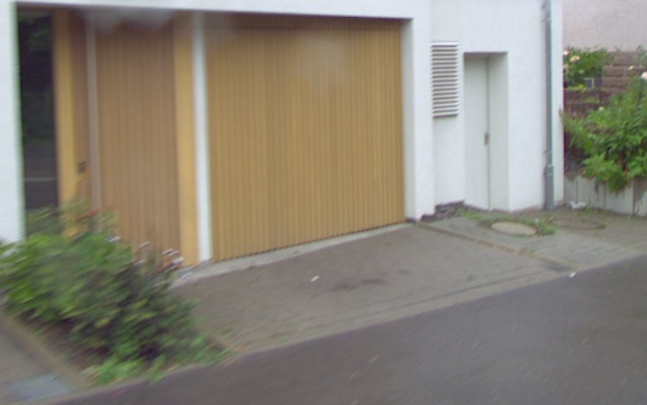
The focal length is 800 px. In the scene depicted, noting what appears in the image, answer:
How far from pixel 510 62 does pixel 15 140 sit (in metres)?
7.58

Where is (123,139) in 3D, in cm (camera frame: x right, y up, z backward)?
(-173, 52, -678)

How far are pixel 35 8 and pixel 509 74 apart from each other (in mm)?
7381

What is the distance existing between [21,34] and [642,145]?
371 inches

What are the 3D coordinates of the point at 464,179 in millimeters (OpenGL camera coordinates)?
(1792, 304, -10572)

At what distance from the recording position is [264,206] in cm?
793

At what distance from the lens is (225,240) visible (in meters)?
7.62

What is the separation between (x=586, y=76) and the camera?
14.6 m

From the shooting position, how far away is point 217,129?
7.47 m

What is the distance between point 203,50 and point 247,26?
0.57m

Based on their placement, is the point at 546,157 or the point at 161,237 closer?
the point at 161,237

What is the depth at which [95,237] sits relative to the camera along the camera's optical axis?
6.57 m

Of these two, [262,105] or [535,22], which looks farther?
[535,22]

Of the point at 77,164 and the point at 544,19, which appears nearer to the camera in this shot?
the point at 77,164

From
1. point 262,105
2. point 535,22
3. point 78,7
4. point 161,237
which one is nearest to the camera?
point 78,7

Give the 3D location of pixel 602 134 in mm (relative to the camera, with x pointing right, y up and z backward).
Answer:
(4186, 1014, -12605)

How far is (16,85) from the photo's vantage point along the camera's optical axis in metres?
5.42

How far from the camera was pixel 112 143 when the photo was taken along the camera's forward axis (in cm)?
667

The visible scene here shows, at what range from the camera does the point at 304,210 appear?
830cm

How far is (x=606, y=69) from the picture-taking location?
14794 mm

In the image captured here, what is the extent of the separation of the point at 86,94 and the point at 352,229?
11.4 ft

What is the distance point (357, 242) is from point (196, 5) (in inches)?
121

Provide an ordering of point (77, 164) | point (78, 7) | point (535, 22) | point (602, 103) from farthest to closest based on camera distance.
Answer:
point (602, 103)
point (535, 22)
point (77, 164)
point (78, 7)
